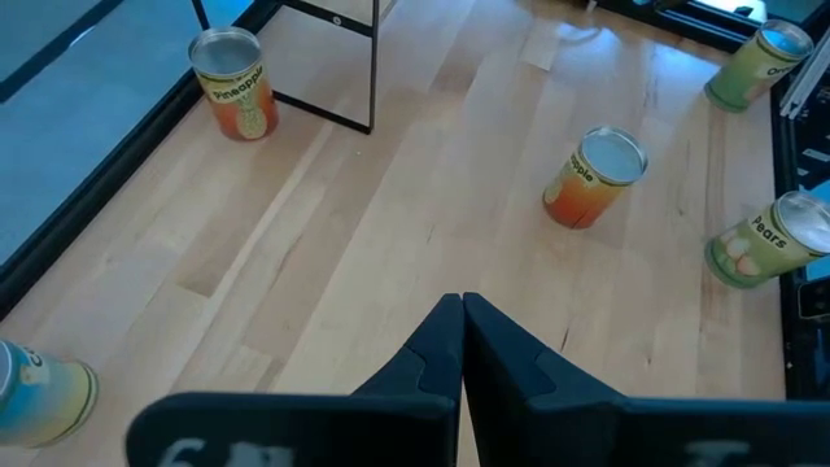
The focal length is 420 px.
Shifting the green-labelled can at (776, 49) which way, right or left in the camera view, would widen the horizontal gap between it and the orange can at (606, 164)?
Answer:
right
Which is nearer the right edge of the frame, the green can at (780, 239) or the orange can at (606, 164)?
Answer:
the green can
Panning which way, left or right, would bring the green-labelled can at (776, 49) through the centre of the view before it exits?
Answer:
right
